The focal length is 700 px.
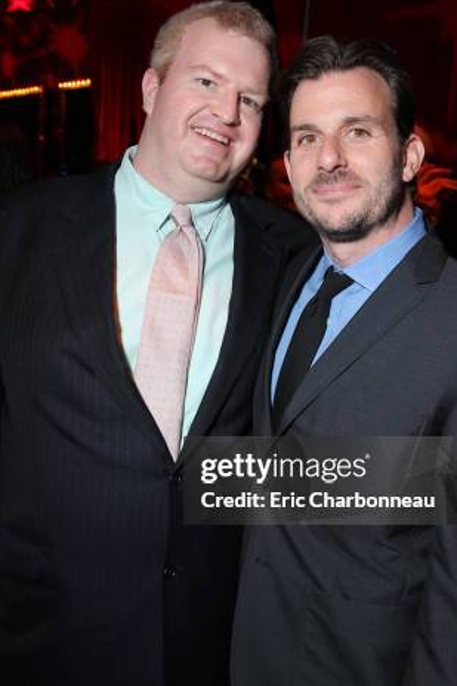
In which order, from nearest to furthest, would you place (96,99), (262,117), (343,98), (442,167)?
(343,98)
(262,117)
(442,167)
(96,99)

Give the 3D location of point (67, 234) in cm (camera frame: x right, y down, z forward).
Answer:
(-32, -22, 143)

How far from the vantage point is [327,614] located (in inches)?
47.8

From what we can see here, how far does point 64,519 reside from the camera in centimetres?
137

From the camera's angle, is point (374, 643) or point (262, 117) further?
point (262, 117)

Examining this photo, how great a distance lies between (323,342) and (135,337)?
372 millimetres

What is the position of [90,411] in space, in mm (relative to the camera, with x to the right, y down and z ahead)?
(-257, 129, 1332)

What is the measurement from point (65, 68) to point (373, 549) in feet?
30.7

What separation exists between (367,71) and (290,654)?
1126 mm

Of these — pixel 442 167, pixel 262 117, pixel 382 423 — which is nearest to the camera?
pixel 382 423

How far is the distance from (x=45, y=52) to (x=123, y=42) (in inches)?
93.4

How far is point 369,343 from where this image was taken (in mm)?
1189

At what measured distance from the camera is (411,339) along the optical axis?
3.83 ft

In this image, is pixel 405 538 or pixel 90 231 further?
pixel 90 231

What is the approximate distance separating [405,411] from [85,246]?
0.70m

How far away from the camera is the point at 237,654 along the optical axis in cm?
136

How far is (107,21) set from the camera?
734cm

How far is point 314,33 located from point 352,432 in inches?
183

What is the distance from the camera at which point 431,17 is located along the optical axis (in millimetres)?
4185

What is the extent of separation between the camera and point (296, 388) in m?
1.29

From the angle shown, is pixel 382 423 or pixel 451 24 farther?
pixel 451 24

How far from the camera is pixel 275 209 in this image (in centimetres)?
177

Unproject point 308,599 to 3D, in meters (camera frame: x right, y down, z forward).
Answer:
(0.14, 0.45, 1.24)
